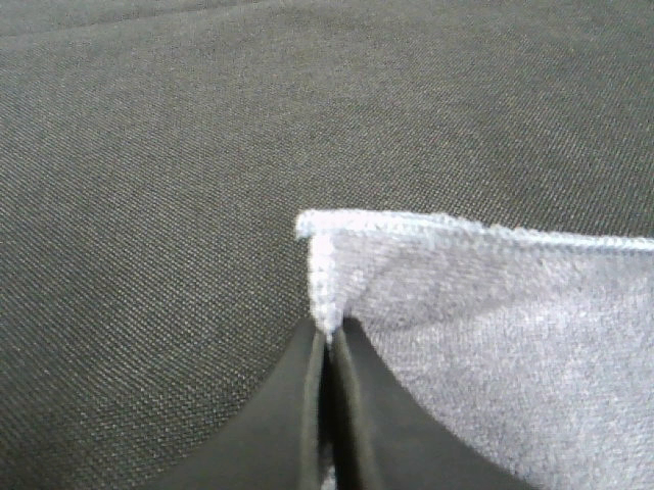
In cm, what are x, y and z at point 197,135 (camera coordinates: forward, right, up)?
(27.0, -6.8, 4.7)

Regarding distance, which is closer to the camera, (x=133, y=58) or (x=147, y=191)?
(x=147, y=191)

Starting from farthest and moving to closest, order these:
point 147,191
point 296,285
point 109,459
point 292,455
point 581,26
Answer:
1. point 581,26
2. point 147,191
3. point 296,285
4. point 109,459
5. point 292,455

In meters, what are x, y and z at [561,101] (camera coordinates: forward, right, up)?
(0.266, 0.124, 0.064)

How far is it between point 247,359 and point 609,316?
12.5 cm

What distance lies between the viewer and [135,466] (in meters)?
0.16

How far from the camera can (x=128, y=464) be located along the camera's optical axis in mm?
159

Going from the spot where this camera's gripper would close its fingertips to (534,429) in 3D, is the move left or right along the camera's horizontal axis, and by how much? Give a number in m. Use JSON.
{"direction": "right", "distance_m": 0.065}

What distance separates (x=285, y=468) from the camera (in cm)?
6.3

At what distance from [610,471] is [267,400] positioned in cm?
12.7

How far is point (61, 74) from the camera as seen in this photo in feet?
1.05

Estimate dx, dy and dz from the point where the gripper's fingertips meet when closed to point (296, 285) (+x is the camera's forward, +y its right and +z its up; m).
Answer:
(0.079, -0.011, 0.007)

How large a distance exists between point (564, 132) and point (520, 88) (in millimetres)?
41

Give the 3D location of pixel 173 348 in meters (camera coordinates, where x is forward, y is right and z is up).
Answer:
(0.185, -0.056, -0.046)

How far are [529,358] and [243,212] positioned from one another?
0.13 meters

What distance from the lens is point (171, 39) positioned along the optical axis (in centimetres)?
34.0

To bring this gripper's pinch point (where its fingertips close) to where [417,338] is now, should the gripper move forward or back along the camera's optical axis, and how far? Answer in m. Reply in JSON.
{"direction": "forward", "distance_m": 0.042}

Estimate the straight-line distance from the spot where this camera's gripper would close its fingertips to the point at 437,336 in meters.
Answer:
0.06

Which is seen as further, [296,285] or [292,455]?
[296,285]

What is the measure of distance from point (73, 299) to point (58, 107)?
0.14m

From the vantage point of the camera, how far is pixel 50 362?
18.5cm

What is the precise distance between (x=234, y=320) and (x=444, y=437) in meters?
0.13

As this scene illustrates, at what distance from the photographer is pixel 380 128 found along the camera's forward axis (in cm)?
26.3

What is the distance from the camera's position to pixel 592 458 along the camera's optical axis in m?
0.15

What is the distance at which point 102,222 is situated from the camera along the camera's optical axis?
231mm

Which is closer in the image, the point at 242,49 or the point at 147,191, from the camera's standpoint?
the point at 147,191

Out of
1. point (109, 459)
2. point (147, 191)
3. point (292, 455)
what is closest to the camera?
point (292, 455)
